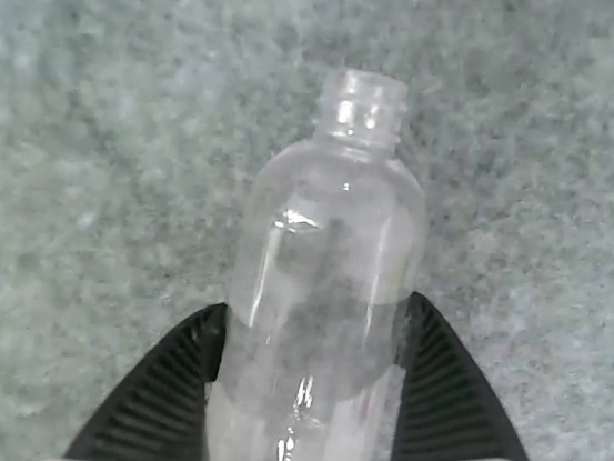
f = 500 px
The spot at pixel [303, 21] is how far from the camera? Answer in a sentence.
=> I'd say 12.6 centimeters.
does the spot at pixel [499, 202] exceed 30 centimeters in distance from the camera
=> nope
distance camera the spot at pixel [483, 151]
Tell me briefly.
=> Estimated at 13.1 centimeters.
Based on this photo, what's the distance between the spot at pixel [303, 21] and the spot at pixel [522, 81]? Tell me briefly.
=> Around 5.8 centimeters, point to point.
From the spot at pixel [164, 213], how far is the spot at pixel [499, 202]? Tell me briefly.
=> Around 8.9 centimeters.
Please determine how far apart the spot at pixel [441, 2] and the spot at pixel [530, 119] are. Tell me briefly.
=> Around 3.8 centimeters.
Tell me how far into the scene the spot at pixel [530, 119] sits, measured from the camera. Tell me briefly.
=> Estimated at 13.0 centimeters.
